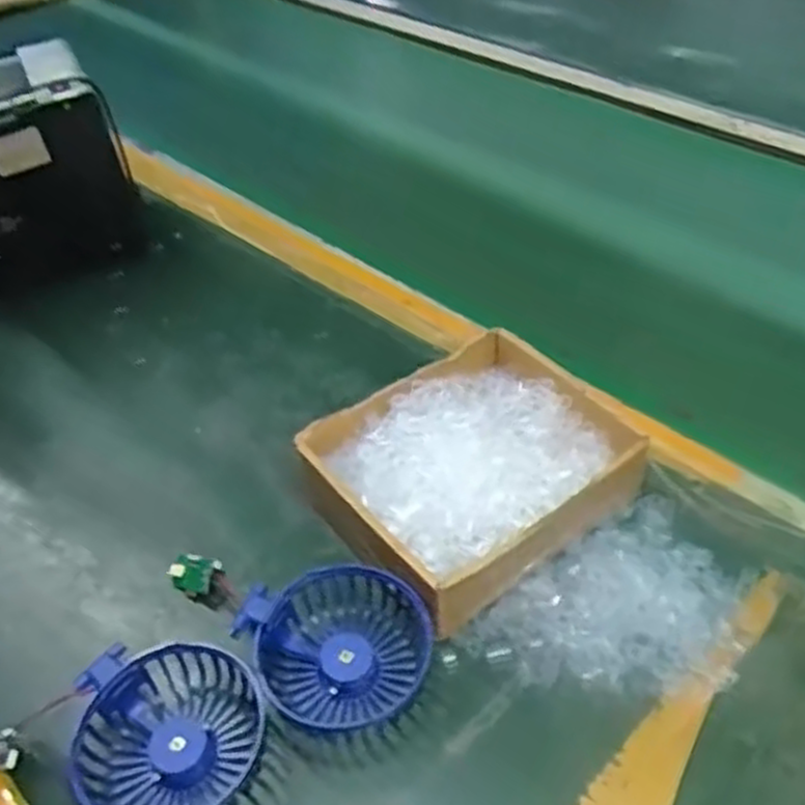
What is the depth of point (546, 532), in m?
0.475
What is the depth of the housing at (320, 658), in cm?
44.8
